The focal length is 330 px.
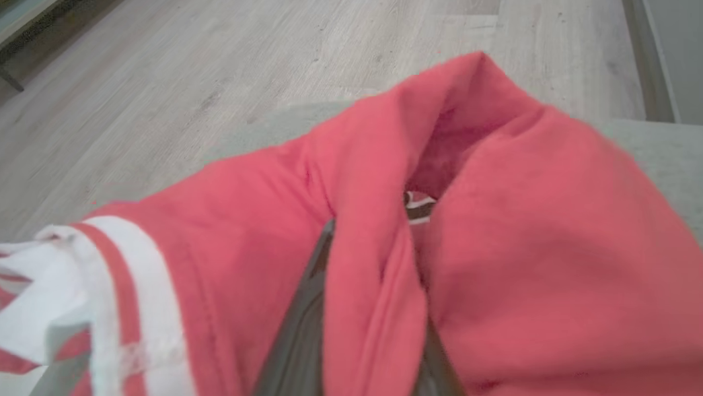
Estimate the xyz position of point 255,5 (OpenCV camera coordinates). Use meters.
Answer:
(-0.348, -0.703, 1.200)

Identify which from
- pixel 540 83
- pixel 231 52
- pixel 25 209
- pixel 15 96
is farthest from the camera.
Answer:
pixel 15 96

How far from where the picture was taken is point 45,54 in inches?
53.38

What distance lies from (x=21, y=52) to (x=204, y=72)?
1.16 metres

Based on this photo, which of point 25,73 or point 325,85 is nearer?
point 325,85

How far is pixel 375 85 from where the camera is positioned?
0.81 m

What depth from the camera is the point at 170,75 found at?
1.04 meters

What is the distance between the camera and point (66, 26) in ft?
4.89

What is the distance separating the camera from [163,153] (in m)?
0.83

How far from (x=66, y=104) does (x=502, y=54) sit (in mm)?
1350

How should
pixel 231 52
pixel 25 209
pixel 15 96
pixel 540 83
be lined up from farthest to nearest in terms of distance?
pixel 15 96, pixel 231 52, pixel 25 209, pixel 540 83

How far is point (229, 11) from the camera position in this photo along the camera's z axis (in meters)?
1.22

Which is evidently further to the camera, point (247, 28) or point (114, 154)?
point (247, 28)

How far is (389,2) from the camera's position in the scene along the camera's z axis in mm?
1030

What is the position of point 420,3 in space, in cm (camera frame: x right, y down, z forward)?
(21.1, -59.2, 99.4)

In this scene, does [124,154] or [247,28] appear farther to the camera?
[247,28]

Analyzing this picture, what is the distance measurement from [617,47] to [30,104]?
1.81 m

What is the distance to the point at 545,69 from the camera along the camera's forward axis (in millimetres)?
734

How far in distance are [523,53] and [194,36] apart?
1070mm

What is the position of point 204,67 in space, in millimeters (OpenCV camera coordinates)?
(-461, -411, 1032)

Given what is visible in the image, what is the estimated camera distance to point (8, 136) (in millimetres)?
1051

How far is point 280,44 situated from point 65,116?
2.411 ft

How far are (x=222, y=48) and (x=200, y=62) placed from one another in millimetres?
84
